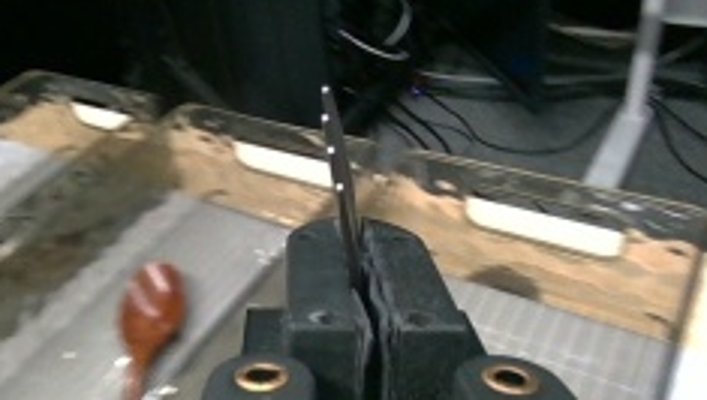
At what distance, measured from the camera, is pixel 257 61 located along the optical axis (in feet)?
5.126

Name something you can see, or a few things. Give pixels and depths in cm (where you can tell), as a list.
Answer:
- red-brown spoon (148, 308): 37.7 cm
- thin metal utensil (341, 178)

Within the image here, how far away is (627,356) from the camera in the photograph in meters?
0.347

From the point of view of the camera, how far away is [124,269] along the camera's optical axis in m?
0.432

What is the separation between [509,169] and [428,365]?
0.285 m

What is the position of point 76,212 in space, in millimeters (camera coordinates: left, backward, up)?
(180, -408, -8)

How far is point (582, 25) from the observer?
1.922 meters

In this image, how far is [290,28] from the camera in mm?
1483

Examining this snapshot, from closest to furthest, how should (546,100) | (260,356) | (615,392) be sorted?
(260,356)
(615,392)
(546,100)

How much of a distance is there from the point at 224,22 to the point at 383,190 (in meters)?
1.249

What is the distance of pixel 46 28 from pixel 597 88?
1.301 m

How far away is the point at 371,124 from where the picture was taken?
67.49 inches

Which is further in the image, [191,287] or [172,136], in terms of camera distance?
[172,136]

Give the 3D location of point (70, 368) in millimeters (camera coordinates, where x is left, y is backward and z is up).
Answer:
(168, -370, -100)

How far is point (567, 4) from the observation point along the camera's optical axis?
1897 millimetres

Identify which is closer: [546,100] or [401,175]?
[401,175]

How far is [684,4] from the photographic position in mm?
1421
